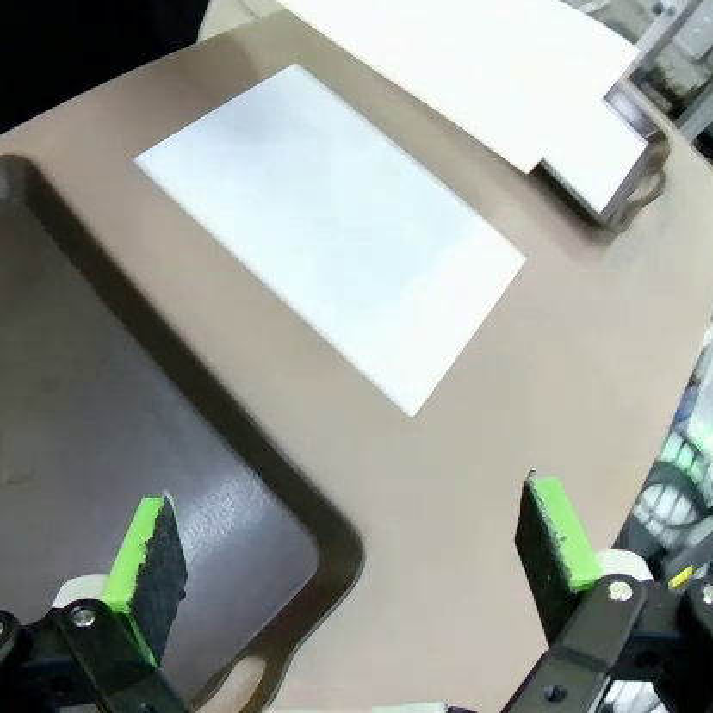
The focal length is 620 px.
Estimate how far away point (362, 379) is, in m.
0.462
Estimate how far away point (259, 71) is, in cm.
58.1
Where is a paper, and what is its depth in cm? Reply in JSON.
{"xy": [345, 226], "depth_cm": 52.4}
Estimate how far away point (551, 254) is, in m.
0.592
